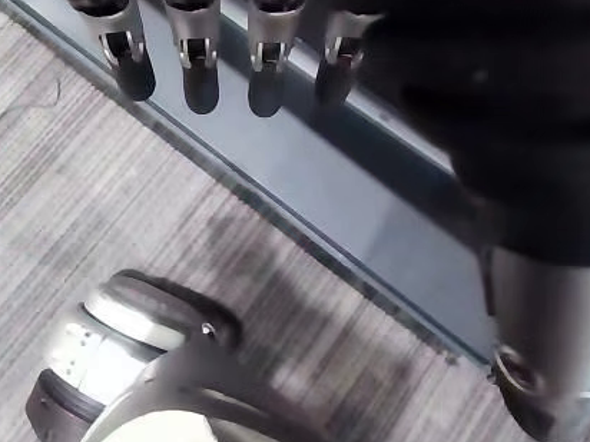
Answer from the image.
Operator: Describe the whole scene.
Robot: A robotic hand with dark fingertips and silvery metal joints reaches in from the top and right of the view. Below it is a flat blue-grey strip running diagonally across a streaky grey surface. At the lower left is a rounded robot part in white, silver and black.
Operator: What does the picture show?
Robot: It shows a robot hand's dark-tipped fingers above a blue-grey strip and a streaky grey surface, with another robot part at the lower left.
Operator: Given 40 inches, is the blue-grey shelf board at (351, 190) nearer the camera than that?
Robot: Yes
Operator: Is the distance from the camera to the spot at pixel (490, 301) smaller than the distance from the camera to the spot at pixel (168, 278)?
Robot: Yes
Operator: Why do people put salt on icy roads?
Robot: Salt lowers the freezing point of water, which helps the ice melt.
